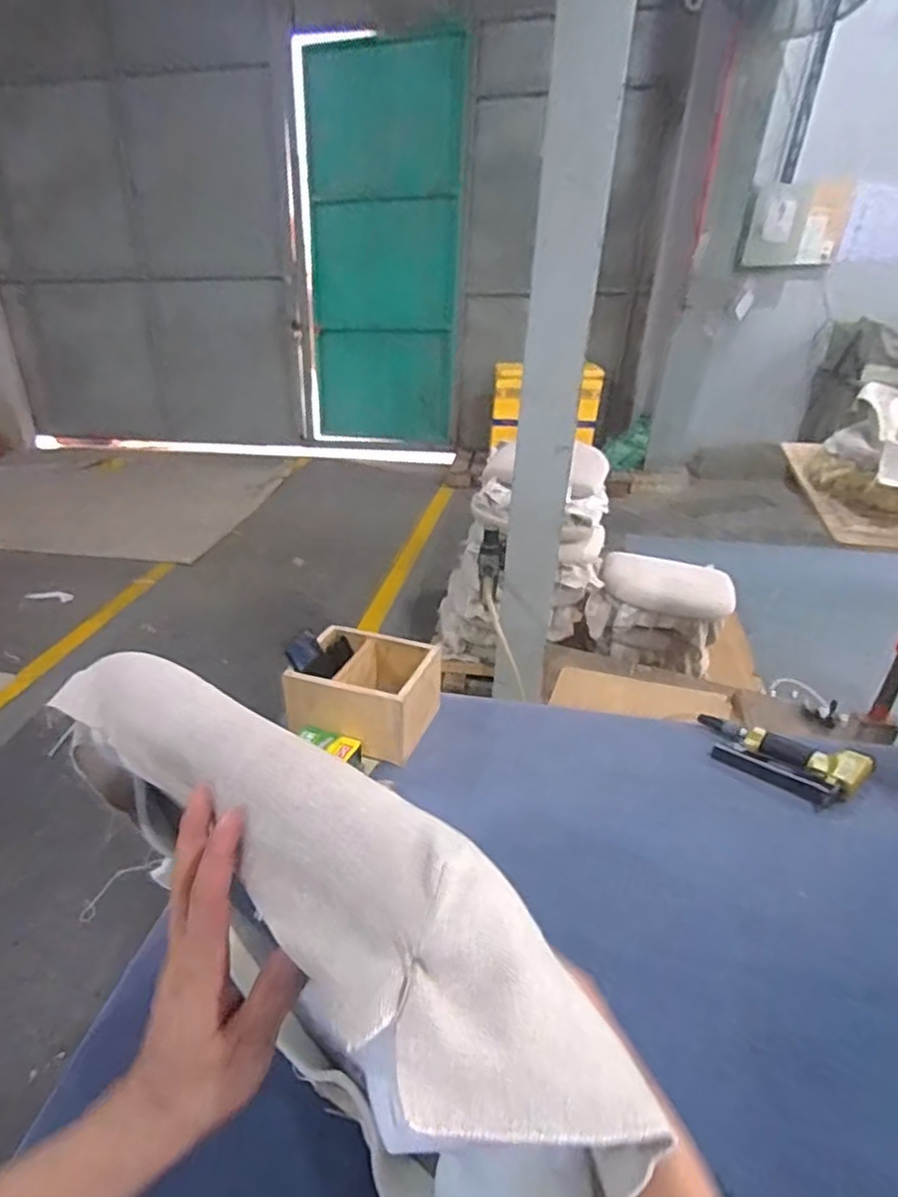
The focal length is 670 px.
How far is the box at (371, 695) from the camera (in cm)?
118.4
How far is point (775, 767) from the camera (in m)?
1.079
